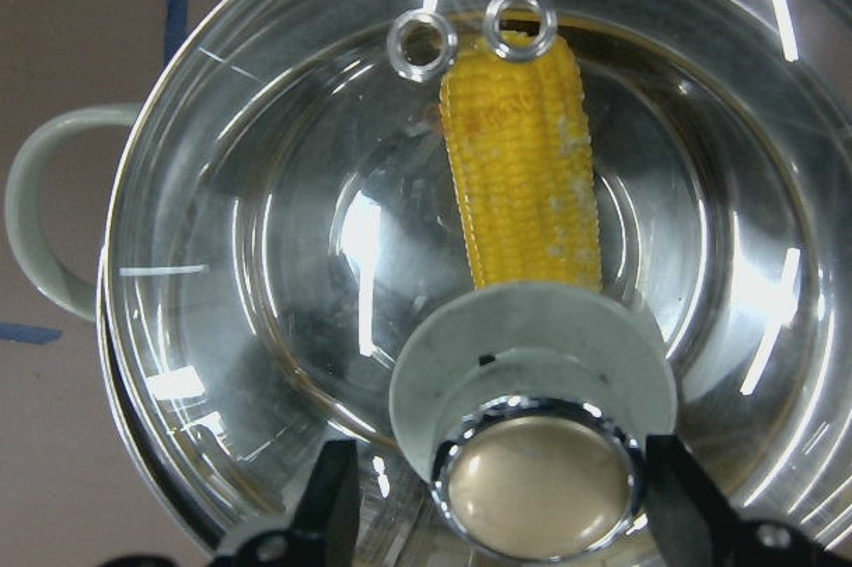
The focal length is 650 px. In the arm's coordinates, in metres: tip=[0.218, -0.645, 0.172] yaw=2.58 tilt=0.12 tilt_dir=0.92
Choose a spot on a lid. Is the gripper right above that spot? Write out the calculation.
Lid: pixel (290, 230)
Spot straight below the gripper: (499, 465)
Error right in the picture ≈ -0.077 m
Error up in the picture ≈ 0.034 m
Picture right, in the arm's axes = (cos(yaw), sin(yaw)) = (cos(2.58), sin(2.58)) = (-0.846, 0.533)
Picture up, in the arm's axes = (-sin(yaw), cos(yaw)) = (-0.533, -0.846)
Move = error right × picture right + error up × picture up = -0.077 × (-0.846, 0.533) + 0.034 × (-0.533, -0.846) = (0.047, -0.070) m
Goal = tip + move = (0.218, -0.645) + (0.047, -0.070) = (0.265, -0.715) m
Length of the move = √(0.047² + (-0.070)²) = 0.084 m
Lined up (within 0.02 m)? 0.084 ≥ 0.02, so no
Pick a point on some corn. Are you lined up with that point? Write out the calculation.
Corn: pixel (514, 122)
Spot straight below the gripper: (499, 465)
Error right in the picture ≈ 0.010 m
Error up in the picture ≈ 0.078 m
Picture right, in the arm's axes = (cos(yaw), sin(yaw)) = (cos(2.58), sin(2.58)) = (-0.846, 0.533)
Picture up, in the arm's axes = (-sin(yaw), cos(yaw)) = (-0.533, -0.846)
Move = error right × picture right + error up × picture up = 0.010 × (-0.846, 0.533) + 0.078 × (-0.533, -0.846) = (-0.050, -0.061) m
Goal = tip + move = (0.218, -0.645) + (-0.050, -0.061) = (0.168, -0.706) m
Length of the move = √((-0.050)² + (-0.061)²) = 0.079 m
Lined up (within 0.02 m)? 0.079 ≥ 0.02, so no
